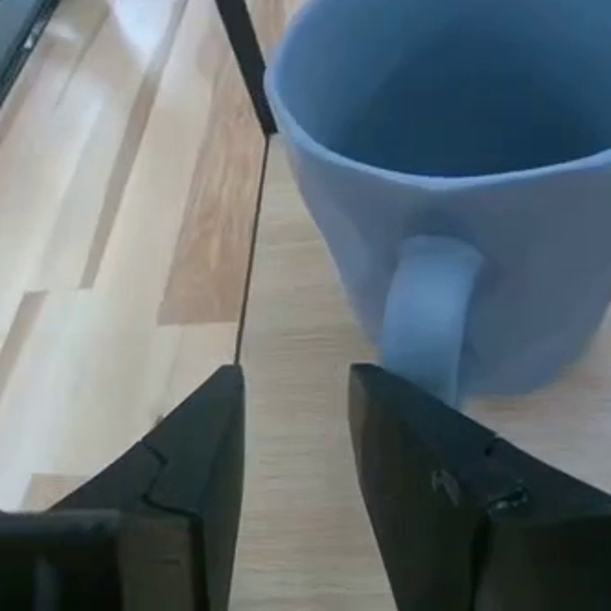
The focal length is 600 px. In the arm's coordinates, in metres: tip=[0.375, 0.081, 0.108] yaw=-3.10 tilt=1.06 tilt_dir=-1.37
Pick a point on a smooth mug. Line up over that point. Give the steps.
Smooth mug: pixel (497, 78)
Going straight down, the gripper lands at: (351, 517)
Gap right in the image ≈ 0.059 m
Gap up in the image ≈ 0.096 m
Image right, in the arm's axes = (cos(yaw), sin(yaw)) = (cos(-3.10), sin(-3.10)) = (-0.999, -0.042)
Image up, in the arm's axes = (-sin(yaw), cos(yaw)) = (0.042, -0.999)
Move = gap right · image right + gap up · image up = 0.059 · (-0.999, -0.042) + 0.096 · (0.042, -0.999) = (-0.055, -0.098) m
New position = tip + move = (0.375, 0.081) + (-0.055, -0.098) = (0.320, -0.017) m
Length of the move = √((-0.055)² + (-0.098)²) = 0.112 m
Lined up before moving (within 0.02 m)? 0.112 ≥ 0.02, so no
